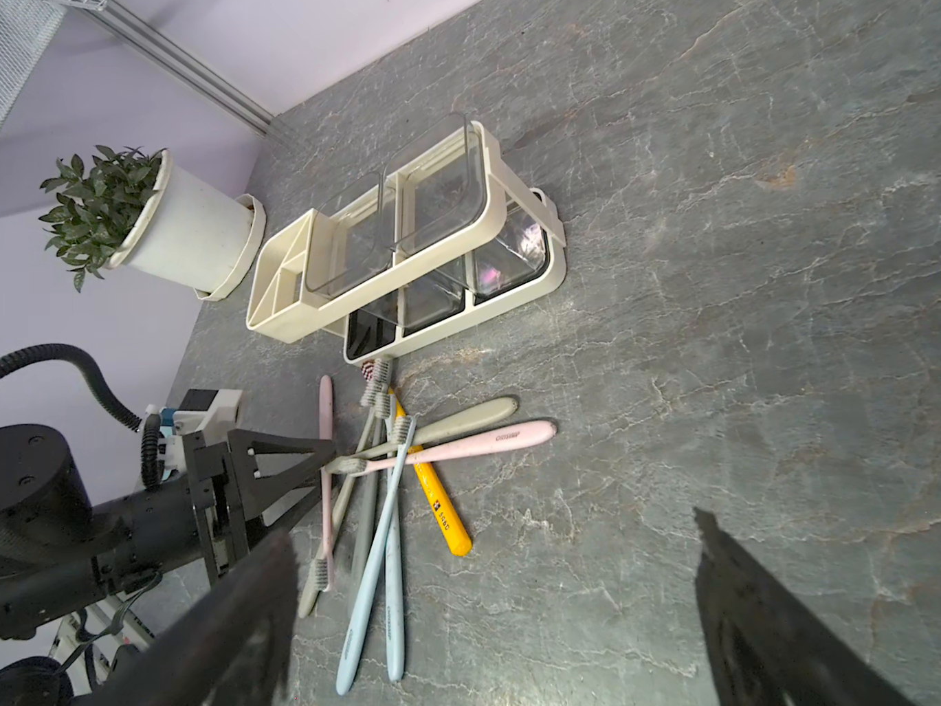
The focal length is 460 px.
The lateral correction needed for the pink toothbrush at x=524, y=434 is to the right.
Along the gripper's pointing direction, the pink toothbrush at x=524, y=434 lies ahead of the fingertips by 177 millimetres.
